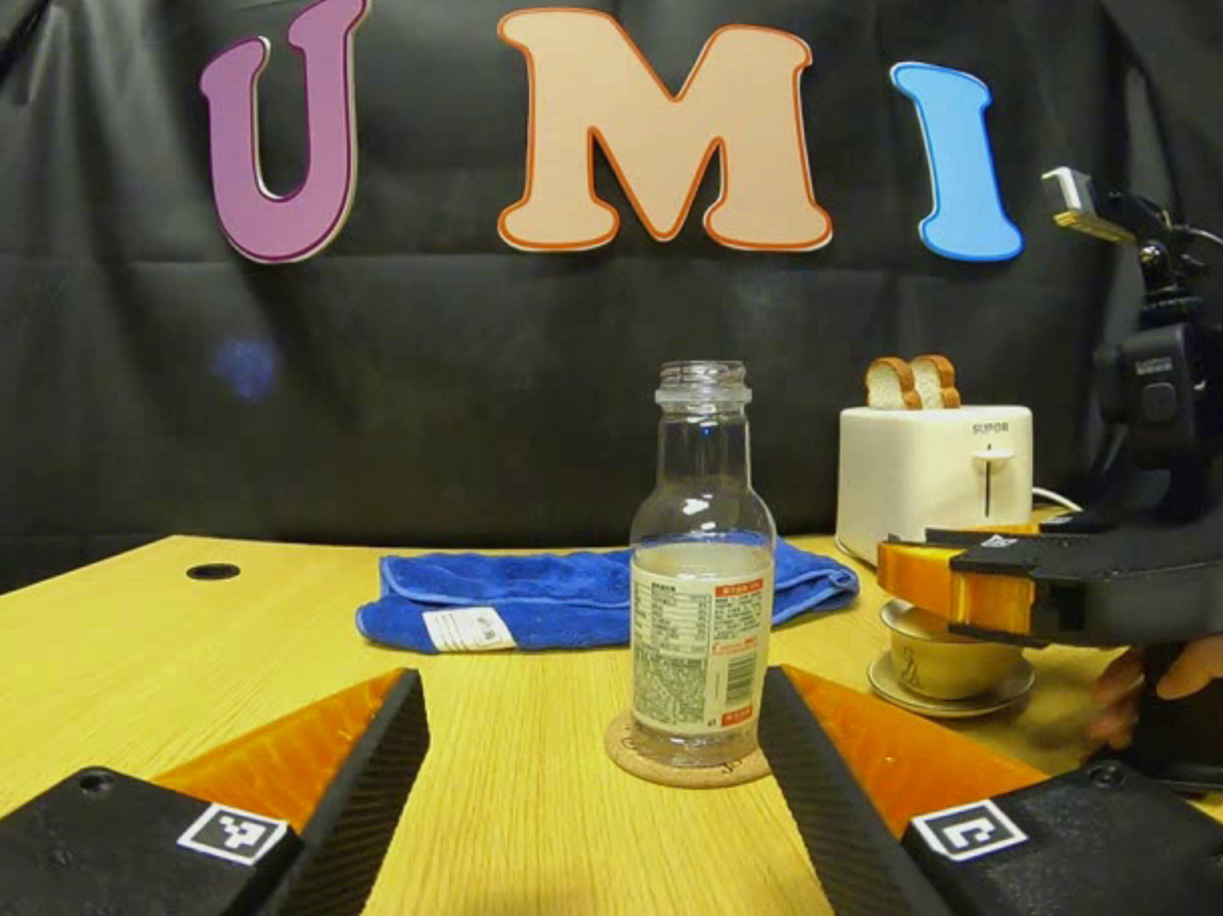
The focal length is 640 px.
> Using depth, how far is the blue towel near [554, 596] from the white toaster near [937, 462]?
about 11.8 in
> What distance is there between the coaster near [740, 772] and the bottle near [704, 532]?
about 5.0 in
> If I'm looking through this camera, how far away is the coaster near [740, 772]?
about 8.9 in
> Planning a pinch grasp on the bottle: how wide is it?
about 2.1 in
